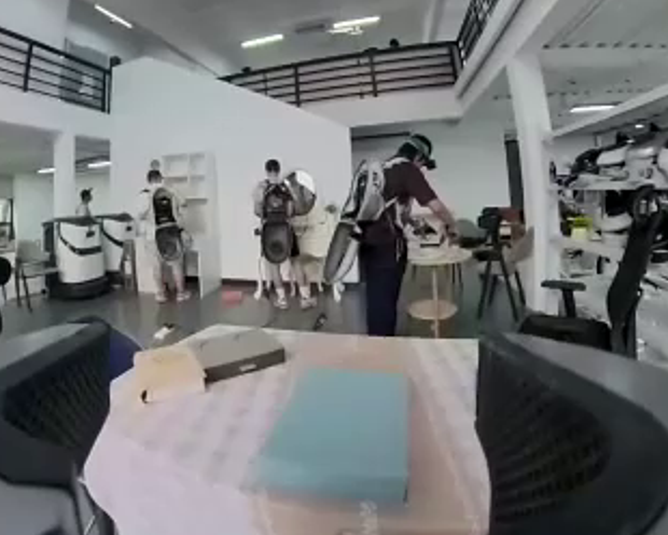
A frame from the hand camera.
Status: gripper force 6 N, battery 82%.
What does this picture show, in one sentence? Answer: It shows a large indoor workspace where people wearing backpack-like equipment stand beyond a table with several flat objects on it.
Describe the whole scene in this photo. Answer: A table with a pale patterned covering stands in the foreground, holding a few flat box-like items, with dark chairs on either side. Behind it, several people wearing backpack-like gear stand in a bright indoor space, one of them leaning over a small round table. There are white walls, shelving on the right and an upper level with dark railings.
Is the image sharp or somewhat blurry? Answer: Somewhat blurry
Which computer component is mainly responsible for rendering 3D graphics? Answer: The GPU (graphics processing unit)
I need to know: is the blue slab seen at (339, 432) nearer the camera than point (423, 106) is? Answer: yes
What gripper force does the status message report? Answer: 6 N
